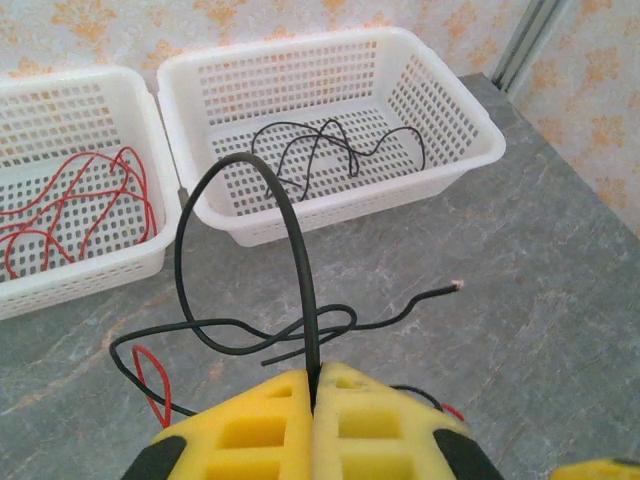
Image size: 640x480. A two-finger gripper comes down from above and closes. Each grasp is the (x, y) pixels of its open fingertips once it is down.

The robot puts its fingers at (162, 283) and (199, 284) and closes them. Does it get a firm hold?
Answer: Yes

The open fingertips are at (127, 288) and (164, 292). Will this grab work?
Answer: No

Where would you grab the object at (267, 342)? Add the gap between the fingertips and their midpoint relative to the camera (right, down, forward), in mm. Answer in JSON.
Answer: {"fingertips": [[175, 306], [211, 265]], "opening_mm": 40, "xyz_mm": [-91, 33, 295]}

